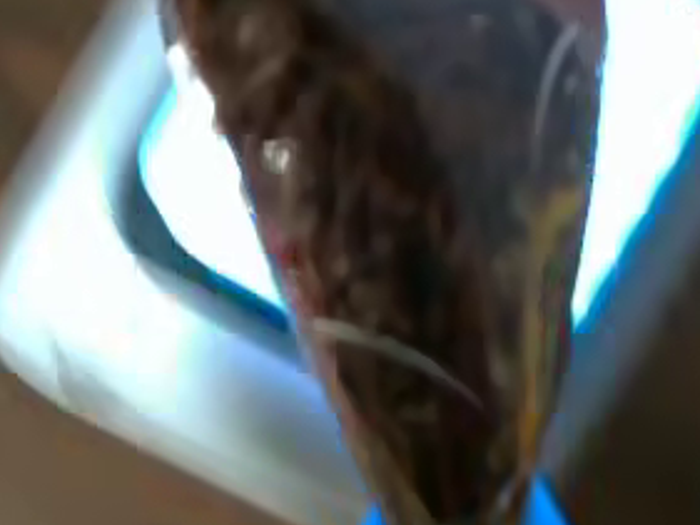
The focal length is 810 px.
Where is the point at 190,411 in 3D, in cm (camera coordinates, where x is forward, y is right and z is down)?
(11.9, -2.2, 2.1)

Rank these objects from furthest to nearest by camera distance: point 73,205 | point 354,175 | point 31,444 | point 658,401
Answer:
point 658,401 → point 31,444 → point 73,205 → point 354,175

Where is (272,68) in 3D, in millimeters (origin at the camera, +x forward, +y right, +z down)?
(64, -6, -15)

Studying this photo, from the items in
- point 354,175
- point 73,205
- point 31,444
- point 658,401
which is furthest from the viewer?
point 658,401

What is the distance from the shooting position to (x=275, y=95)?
0.063 metres

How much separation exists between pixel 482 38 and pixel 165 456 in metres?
0.134

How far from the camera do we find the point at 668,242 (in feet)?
0.408

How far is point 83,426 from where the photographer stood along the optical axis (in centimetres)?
17.4

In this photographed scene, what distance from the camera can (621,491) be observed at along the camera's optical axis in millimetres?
197

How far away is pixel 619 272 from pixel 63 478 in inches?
4.64

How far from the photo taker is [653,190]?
120mm

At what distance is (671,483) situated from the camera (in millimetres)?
201

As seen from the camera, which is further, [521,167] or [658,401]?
[658,401]

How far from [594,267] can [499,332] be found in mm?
65

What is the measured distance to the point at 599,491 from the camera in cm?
19.6

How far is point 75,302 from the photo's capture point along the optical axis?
116mm

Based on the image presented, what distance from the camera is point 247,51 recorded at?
0.218 ft

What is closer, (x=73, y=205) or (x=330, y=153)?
(x=330, y=153)

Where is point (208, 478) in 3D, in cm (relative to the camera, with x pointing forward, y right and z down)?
(17.7, -2.9, 4.5)

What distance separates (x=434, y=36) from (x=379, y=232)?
0.056 ft

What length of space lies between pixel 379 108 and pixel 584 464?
15.8 centimetres

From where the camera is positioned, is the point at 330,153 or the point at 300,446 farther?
the point at 300,446
